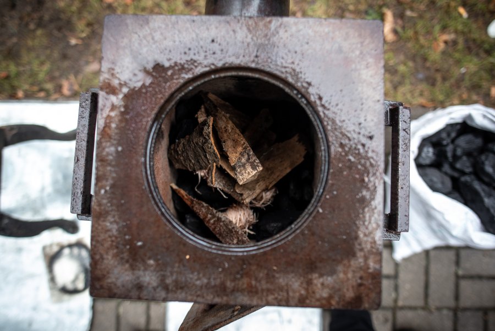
Q1. Of the black coal lump at pixel (446, 134) and the piece of bark at pixel (234, 146), which lies nearer to the camera?
A1. The piece of bark.

Q2. Work out how far the circular stove opening is from the camera's viewpoint. Use centimetres.
A2. ~61.9 cm.

Q3. What's the distance from my viewpoint to the round metal rim? Use centimetres.
A3. ~46.9 cm.

Q4. Which is farther away in this picture, pixel (265, 176) or pixel (441, 25)?
A4. Pixel (441, 25).

Q5. Is it pixel (281, 122) or pixel (352, 254) that's farther from the camera?
A5. Pixel (281, 122).

